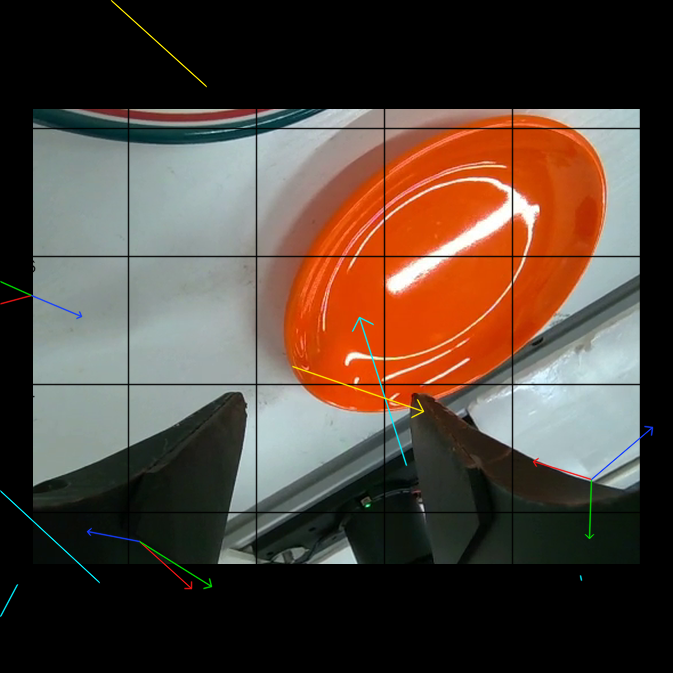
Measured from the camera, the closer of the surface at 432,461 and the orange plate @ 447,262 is the surface at 432,461.
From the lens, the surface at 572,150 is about 6.4 inches away.
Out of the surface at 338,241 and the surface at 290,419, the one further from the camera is the surface at 290,419.
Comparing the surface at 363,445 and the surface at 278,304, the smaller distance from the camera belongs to the surface at 278,304.
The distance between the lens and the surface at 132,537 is 2.8 inches.
